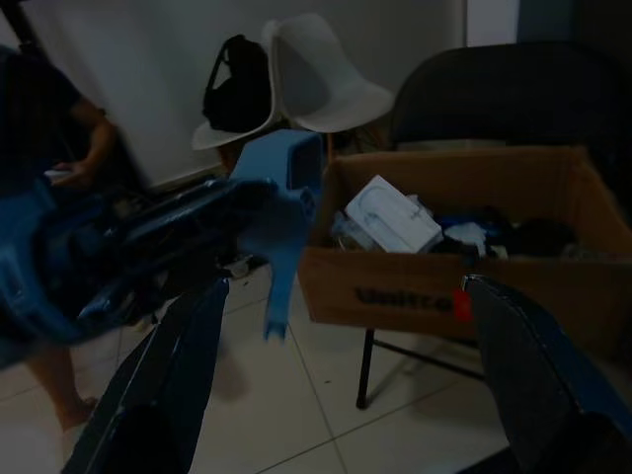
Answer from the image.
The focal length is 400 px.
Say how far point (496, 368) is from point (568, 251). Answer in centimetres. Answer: 64 centimetres
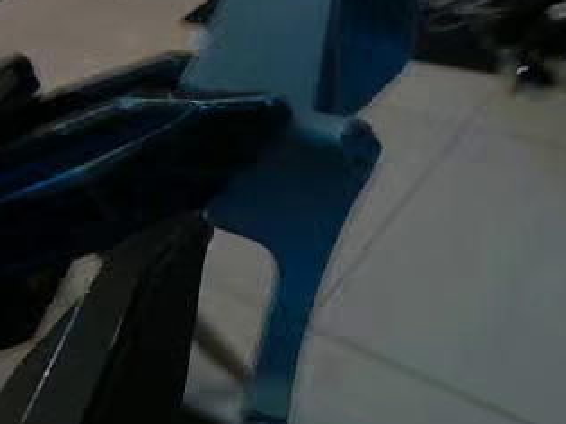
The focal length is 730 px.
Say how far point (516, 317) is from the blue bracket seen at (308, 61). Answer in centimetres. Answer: 92 centimetres
